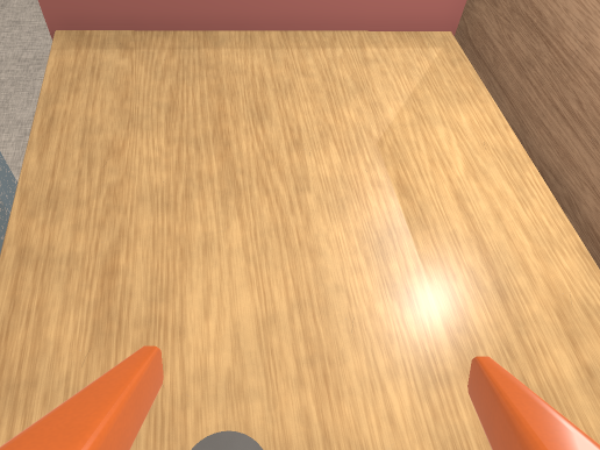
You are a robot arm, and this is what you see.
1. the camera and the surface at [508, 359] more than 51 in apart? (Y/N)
N
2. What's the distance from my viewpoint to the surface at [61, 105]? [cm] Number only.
79.2
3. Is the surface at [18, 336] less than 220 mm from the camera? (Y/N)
N
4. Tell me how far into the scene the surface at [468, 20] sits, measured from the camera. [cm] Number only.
101.4
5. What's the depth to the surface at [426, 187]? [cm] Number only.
74.0
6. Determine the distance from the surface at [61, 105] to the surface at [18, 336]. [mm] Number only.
406
